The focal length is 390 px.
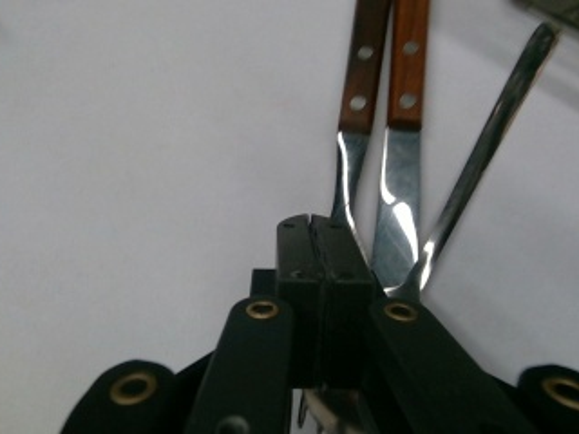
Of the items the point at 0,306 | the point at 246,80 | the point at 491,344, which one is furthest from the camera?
the point at 246,80

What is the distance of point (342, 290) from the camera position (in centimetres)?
7.4

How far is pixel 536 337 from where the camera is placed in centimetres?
12.1

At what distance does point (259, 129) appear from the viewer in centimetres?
16.5

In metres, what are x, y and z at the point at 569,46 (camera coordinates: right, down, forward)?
(0.115, -0.071, 0.168)

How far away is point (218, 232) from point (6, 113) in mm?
133

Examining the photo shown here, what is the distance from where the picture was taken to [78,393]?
0.127 metres

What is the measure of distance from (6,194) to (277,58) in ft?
0.444

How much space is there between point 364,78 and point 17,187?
15.6 cm

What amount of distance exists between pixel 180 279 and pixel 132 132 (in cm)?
7.5

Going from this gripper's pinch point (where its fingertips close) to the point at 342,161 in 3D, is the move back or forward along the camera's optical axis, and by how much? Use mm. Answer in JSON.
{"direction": "forward", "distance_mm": 40}

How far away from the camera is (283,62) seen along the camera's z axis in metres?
0.180

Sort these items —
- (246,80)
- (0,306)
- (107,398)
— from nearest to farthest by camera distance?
(107,398), (0,306), (246,80)

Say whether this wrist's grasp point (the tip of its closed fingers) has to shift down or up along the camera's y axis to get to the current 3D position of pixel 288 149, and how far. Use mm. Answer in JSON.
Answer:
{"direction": "up", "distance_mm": 34}

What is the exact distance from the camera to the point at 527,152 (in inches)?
5.86

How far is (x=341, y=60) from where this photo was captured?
0.177 meters

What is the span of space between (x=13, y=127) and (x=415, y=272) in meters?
0.191

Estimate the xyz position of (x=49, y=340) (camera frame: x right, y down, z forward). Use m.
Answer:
(-0.086, 0.044, 0.135)

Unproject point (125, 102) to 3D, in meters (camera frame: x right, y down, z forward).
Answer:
(-0.077, -0.054, 0.180)

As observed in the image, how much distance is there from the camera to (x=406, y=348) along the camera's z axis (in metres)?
0.062

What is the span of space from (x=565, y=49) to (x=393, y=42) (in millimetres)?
70

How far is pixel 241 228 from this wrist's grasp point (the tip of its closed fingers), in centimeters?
4.0

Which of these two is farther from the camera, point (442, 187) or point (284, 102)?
point (284, 102)

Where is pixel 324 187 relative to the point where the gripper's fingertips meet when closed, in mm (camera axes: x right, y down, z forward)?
(10, -18, 38)

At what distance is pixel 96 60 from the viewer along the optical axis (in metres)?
0.195

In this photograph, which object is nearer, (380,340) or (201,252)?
(380,340)

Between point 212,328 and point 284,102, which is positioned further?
point 284,102
